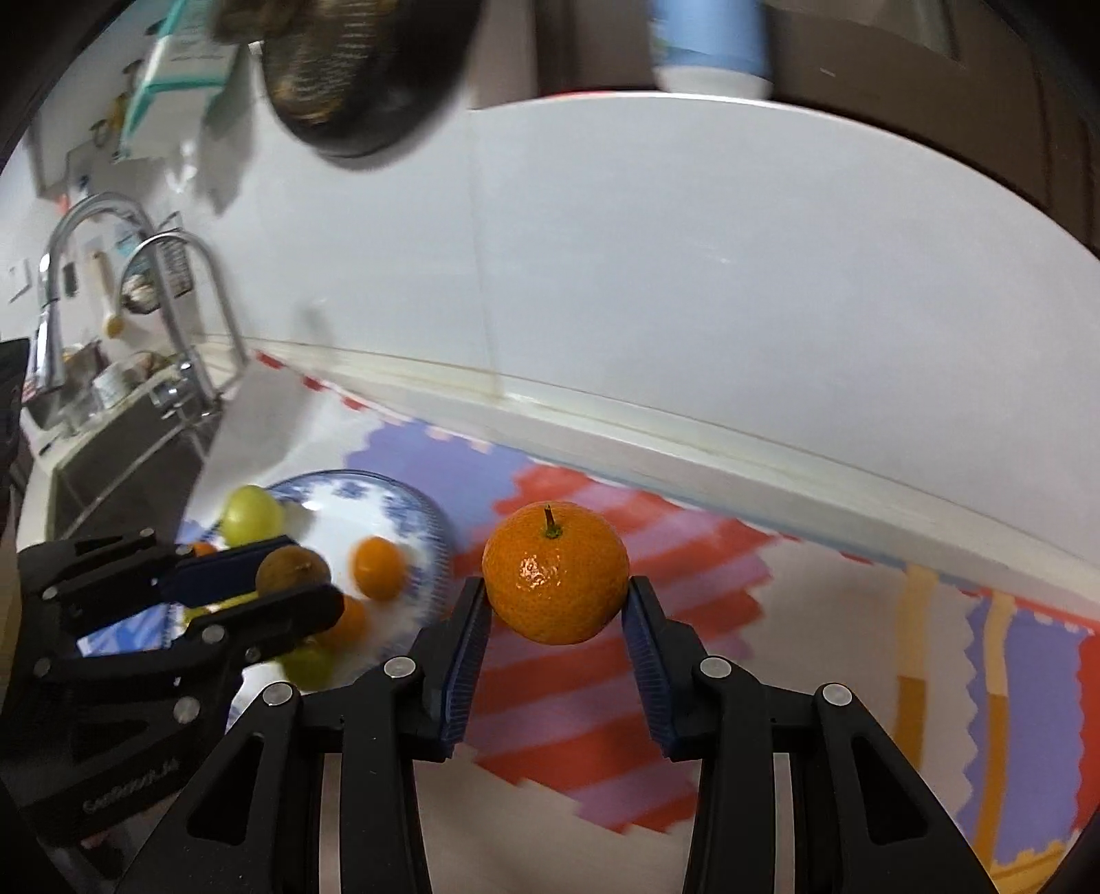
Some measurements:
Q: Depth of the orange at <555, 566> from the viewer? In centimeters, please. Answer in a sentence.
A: The distance between the lens and the orange at <555, 566> is 10.1 cm.
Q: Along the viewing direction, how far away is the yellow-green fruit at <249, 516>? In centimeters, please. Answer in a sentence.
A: The image puts the yellow-green fruit at <249, 516> at a depth of 22.5 cm.
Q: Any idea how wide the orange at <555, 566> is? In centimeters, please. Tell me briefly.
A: The orange at <555, 566> measures 3.9 cm across.
